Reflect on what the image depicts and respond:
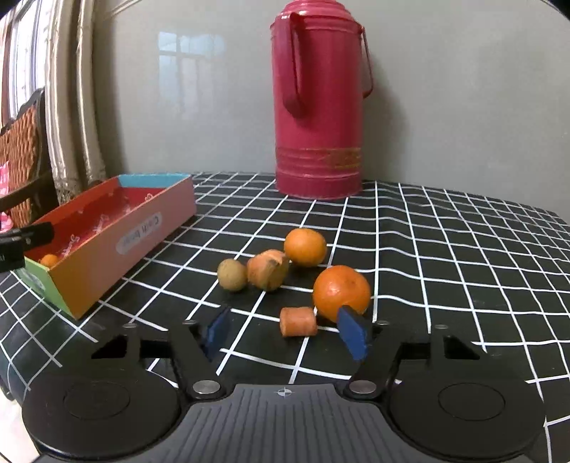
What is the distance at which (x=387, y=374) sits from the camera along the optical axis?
6.1 centimetres

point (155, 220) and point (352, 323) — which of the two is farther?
point (155, 220)

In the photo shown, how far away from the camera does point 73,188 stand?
1.885 feet

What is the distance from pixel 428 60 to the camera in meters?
0.352

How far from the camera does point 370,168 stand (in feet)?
1.622

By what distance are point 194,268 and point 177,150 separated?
0.472m

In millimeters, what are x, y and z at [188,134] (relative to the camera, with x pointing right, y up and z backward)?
(-231, 272, -576)

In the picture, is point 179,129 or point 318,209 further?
point 179,129

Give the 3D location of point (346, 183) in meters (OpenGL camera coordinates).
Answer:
(0.097, 0.098, -0.399)

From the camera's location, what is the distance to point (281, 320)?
0.174m

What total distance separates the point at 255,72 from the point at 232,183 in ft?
0.803

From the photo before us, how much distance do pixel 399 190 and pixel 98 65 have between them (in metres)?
0.921

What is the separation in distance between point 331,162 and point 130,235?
0.289 meters

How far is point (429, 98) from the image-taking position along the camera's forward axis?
0.390 meters

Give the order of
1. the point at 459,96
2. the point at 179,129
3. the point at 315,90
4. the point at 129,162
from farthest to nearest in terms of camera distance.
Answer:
the point at 129,162 → the point at 179,129 → the point at 459,96 → the point at 315,90

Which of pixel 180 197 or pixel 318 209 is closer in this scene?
pixel 180 197

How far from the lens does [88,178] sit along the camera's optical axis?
609 millimetres

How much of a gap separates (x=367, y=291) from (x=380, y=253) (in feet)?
0.330

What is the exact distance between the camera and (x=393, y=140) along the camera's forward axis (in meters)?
0.454

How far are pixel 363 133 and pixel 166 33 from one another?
21.49 inches

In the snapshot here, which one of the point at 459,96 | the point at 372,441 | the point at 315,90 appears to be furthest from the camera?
the point at 459,96

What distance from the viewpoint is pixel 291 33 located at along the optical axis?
256mm

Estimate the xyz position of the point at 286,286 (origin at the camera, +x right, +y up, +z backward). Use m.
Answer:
(0.002, -0.035, -0.229)
